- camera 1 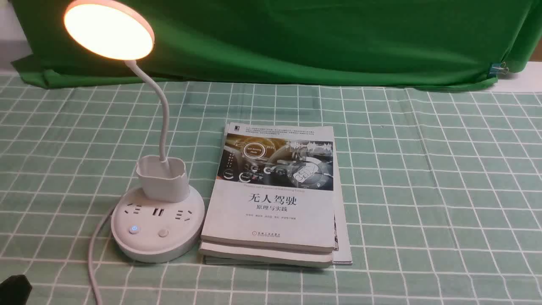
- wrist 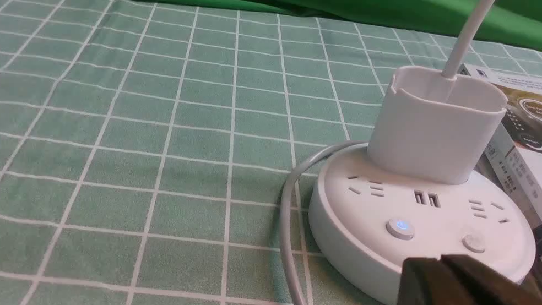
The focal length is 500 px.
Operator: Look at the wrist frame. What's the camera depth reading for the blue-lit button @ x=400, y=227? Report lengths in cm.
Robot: 28.7
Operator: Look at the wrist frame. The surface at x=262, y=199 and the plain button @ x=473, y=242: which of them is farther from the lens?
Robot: surface at x=262, y=199
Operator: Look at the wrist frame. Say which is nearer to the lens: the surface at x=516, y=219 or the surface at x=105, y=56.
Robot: surface at x=516, y=219
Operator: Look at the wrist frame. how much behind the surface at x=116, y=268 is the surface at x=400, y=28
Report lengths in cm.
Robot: 36.7
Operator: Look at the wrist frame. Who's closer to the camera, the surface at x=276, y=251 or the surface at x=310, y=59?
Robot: surface at x=276, y=251
